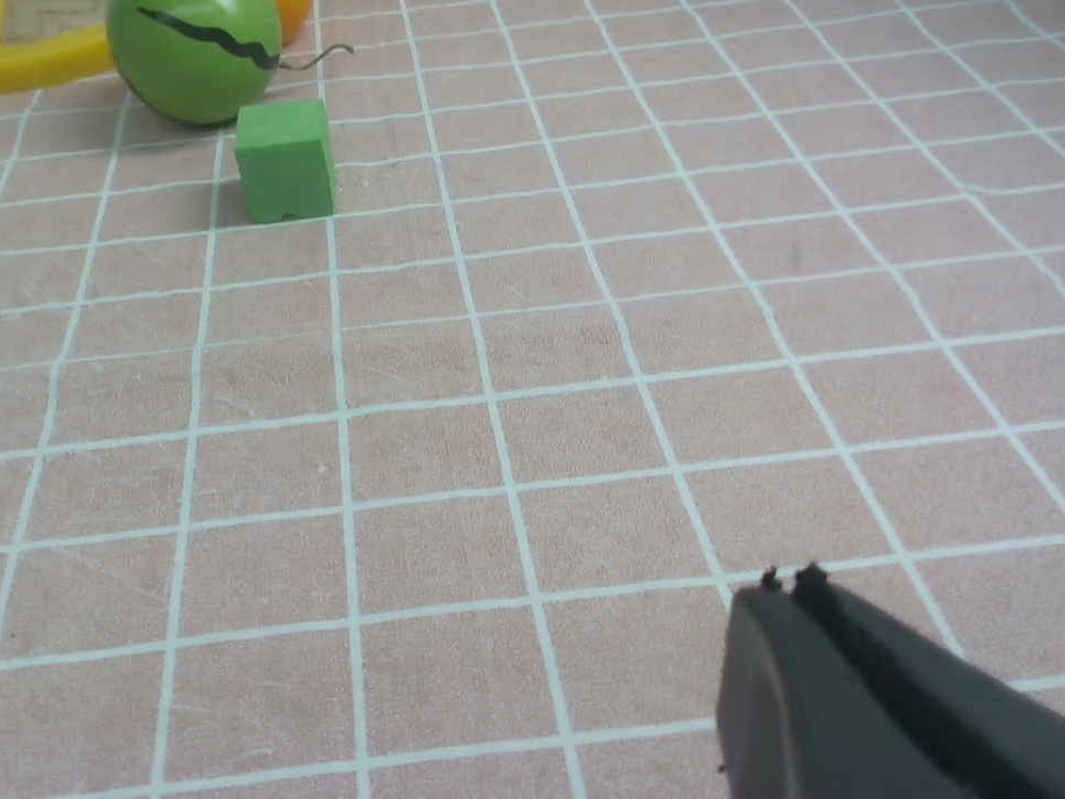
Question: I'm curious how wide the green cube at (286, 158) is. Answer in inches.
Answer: 1.5 inches

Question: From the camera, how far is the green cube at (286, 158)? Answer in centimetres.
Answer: 38.9 centimetres

